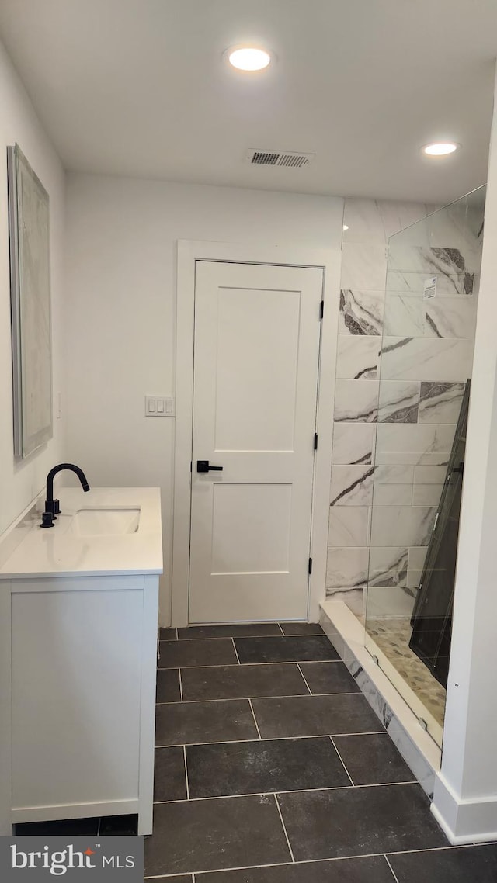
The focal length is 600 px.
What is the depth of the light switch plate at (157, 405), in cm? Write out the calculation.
Edge pixels: (145, 406), (174, 406)
Actual span ≈ 15.2 cm
Span in the image = 174 − 145 = 29 px
Distance = focal length × actual span / span in the image = 600 × 15.2 / 29 = 314.5 cm
